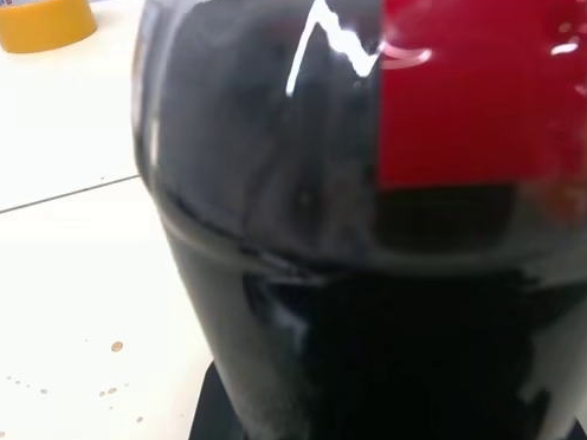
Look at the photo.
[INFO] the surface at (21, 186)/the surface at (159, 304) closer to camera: surface at (159, 304)
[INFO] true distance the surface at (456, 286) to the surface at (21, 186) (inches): 10
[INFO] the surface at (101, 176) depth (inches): 10
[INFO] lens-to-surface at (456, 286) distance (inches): 4
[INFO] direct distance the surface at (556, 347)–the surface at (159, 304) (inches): 6
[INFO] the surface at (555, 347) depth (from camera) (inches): 4
